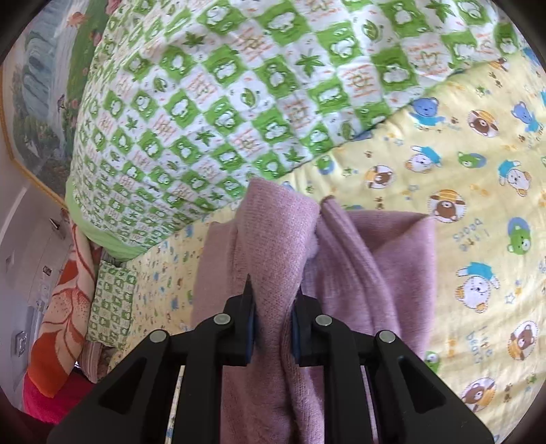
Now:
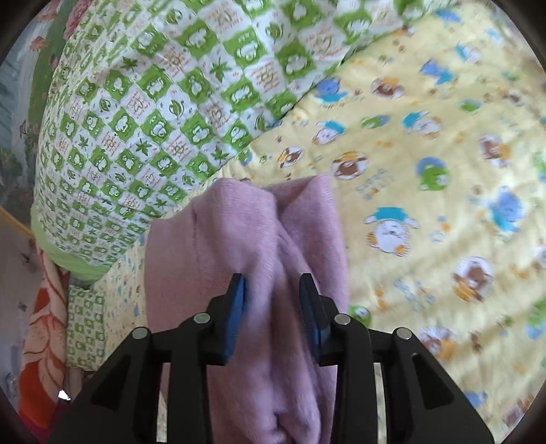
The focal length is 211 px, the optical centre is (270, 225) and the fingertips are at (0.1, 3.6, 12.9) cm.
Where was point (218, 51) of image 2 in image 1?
[309, 42]
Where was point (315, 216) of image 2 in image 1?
[417, 260]
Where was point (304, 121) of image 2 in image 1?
[399, 140]
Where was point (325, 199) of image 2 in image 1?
[430, 246]
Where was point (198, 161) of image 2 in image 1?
[266, 159]
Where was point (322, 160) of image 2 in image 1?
[418, 191]
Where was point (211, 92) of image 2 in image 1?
[295, 87]
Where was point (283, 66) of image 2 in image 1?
[380, 73]
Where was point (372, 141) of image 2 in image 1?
[470, 183]
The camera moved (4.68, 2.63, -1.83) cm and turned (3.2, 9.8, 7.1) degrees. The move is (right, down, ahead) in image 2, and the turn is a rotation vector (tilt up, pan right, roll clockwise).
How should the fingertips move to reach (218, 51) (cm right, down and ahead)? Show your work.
In image 1: (309, 42)
Lens distortion: too large to triangulate
Depth by eye ≈ 16.5 cm
Right of the camera ≈ -5.7 cm
Down from the camera ≈ -18.9 cm
Offset = (right, down, depth) - fingertips = (-5.7, -18.9, 16.5) - (0.1, 3.6, 12.9) = (-5.8, -22.5, 3.6) cm
Between the fingers? no
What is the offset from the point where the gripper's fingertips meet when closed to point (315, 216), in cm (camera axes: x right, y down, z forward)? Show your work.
In image 1: (417, 260)
Lens distortion: too large to triangulate
Depth by eye ≈ 14.1 cm
Right of the camera = (x - centre x) · depth / focal length = (315 - 270) · 14.1 / 211 = 3.0 cm
Down from the camera = (y - centre y) · depth / focal length = (216 - 225) · 14.1 / 211 = -0.6 cm
Offset = (right, down, depth) - fingertips = (3.0, -0.6, 14.1) - (0.1, 3.6, 12.9) = (2.9, -4.2, 1.2) cm
Between the fingers? no
